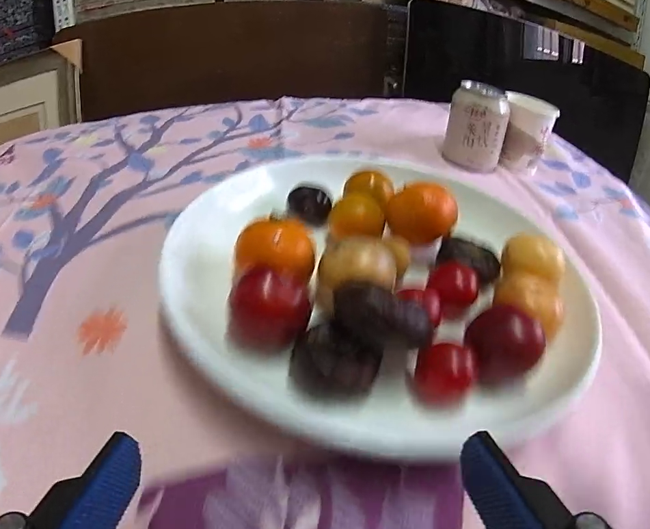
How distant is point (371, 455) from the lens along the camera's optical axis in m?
0.169

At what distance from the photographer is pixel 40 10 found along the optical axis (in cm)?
84.0

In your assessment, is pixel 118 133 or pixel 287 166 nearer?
pixel 287 166

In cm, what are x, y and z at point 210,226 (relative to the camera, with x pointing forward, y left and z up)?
(25.8, 7.1, 2.5)

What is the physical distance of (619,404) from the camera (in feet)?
0.648

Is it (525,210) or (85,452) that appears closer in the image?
(85,452)

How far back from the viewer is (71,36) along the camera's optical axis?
0.861 m

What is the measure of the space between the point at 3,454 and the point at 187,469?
97 mm

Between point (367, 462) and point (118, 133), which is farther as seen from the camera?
point (118, 133)

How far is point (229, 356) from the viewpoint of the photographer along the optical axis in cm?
19.2

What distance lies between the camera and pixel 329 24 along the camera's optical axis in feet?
3.317

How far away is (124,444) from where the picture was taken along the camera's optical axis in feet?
0.314

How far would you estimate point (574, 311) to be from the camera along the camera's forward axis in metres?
0.222

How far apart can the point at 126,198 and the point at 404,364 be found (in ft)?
0.877

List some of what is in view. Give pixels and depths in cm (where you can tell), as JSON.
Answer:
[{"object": "can", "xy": [474, 130], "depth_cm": 41.3}, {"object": "white plate", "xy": [197, 318]}, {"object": "paper cup", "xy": [529, 137], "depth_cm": 42.8}]

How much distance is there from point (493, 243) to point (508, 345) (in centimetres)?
13.8

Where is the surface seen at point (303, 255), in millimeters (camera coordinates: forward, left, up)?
(219, 11, 5)

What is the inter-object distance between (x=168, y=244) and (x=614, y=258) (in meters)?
0.360
